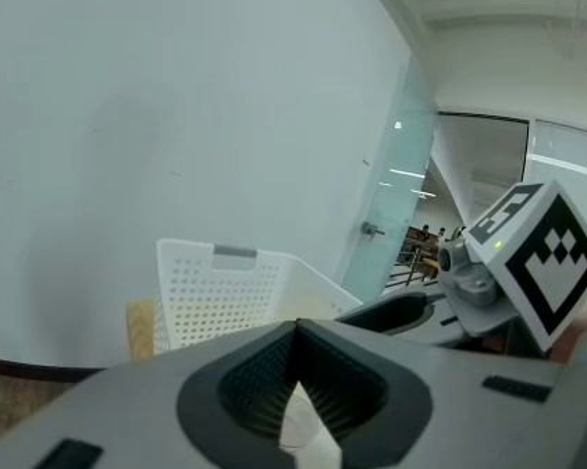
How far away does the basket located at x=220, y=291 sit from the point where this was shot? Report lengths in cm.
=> 34.3 centimetres
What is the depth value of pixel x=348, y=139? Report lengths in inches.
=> 42.1 inches
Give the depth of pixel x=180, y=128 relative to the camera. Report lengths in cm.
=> 58.7 centimetres
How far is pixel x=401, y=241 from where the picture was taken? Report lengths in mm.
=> 1813 millimetres
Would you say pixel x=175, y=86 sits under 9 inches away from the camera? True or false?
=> false
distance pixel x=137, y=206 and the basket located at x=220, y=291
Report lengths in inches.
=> 19.6 inches
